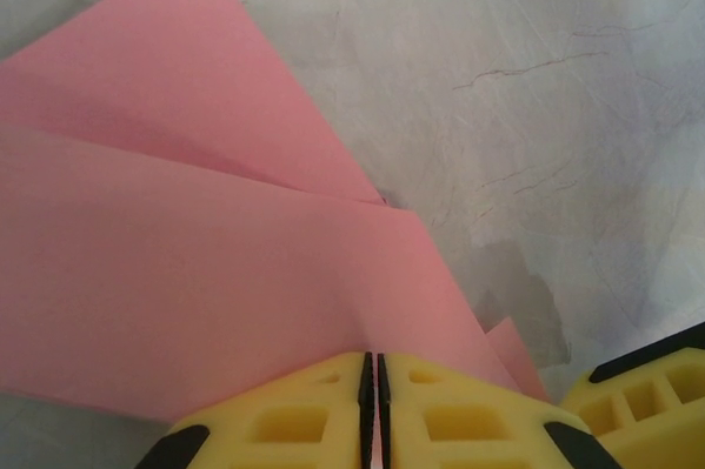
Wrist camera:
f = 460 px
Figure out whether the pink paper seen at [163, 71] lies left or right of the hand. left
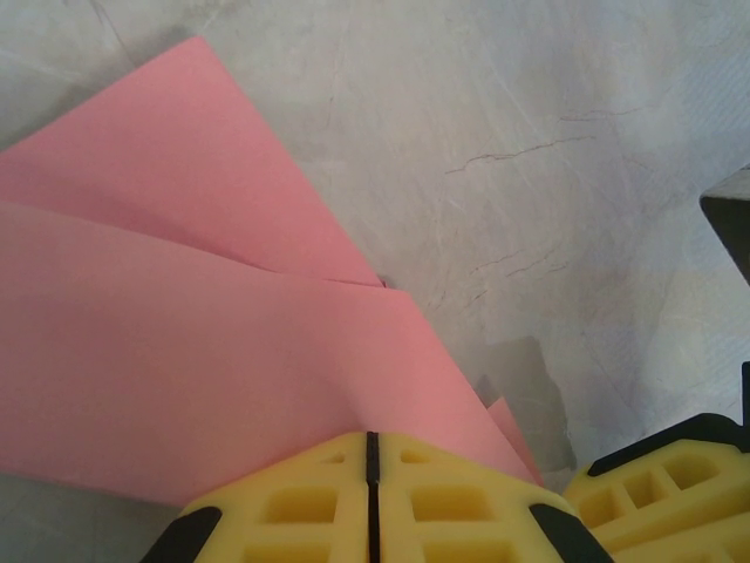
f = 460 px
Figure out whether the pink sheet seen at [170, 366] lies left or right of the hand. left
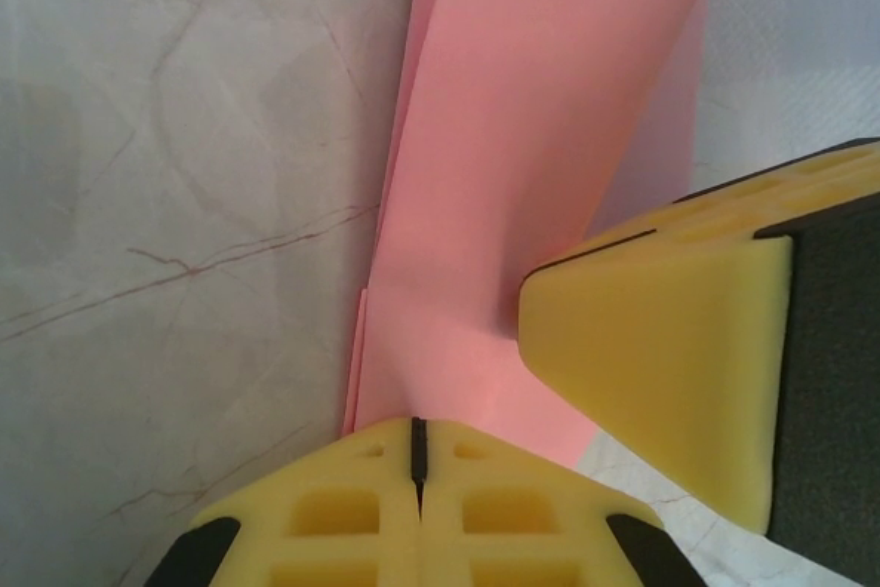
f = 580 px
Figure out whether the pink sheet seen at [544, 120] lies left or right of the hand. right
